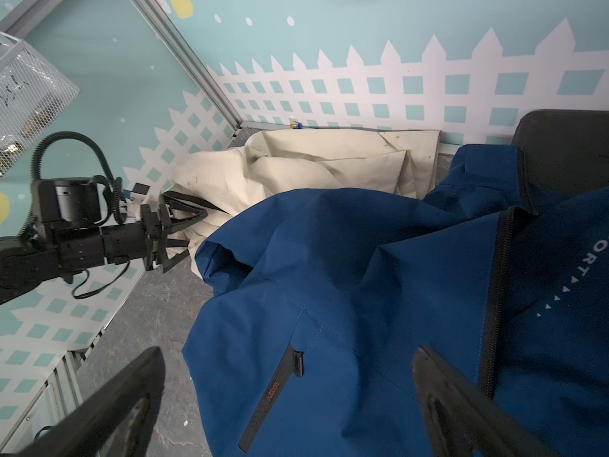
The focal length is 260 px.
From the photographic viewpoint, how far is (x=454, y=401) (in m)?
0.078

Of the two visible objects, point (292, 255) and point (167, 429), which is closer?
point (292, 255)

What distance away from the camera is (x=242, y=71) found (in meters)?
0.588

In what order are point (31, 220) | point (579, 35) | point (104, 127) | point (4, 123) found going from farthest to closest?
point (104, 127) > point (4, 123) > point (31, 220) > point (579, 35)

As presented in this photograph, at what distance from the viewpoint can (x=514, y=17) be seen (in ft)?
0.954

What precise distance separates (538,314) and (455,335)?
0.262ft

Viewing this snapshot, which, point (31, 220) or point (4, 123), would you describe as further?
point (4, 123)

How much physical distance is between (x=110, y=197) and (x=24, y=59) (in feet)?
0.747

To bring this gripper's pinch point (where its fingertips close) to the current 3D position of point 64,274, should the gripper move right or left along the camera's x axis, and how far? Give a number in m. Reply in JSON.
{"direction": "left", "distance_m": 0.309}

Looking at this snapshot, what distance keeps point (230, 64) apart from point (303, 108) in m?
0.201

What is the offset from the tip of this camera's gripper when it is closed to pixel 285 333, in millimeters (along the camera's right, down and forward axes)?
(-13, 42, 142)

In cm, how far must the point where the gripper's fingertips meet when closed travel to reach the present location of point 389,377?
14.0

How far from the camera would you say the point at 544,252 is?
9.42 inches

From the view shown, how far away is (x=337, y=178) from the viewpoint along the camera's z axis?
474 millimetres

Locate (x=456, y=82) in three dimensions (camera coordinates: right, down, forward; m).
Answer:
(0.219, -0.198, 0.380)

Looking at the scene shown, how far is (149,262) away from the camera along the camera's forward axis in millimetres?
402

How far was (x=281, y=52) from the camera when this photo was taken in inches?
19.19

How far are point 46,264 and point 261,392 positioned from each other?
30.1 cm

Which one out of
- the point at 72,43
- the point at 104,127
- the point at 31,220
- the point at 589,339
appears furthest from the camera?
the point at 104,127

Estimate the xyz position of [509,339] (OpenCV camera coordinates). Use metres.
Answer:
(0.170, 0.085, 0.226)

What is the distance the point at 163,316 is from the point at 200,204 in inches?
9.86

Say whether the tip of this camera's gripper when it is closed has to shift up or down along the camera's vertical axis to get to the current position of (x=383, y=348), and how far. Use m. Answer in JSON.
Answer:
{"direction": "down", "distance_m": 0.041}

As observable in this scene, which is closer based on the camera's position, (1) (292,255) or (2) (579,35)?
(1) (292,255)

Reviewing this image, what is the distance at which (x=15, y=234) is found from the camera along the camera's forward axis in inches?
18.86

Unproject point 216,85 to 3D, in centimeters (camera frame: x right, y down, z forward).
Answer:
(-24.7, -37.3, 68.9)

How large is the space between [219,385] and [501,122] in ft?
1.630

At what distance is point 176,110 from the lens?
25.68 inches
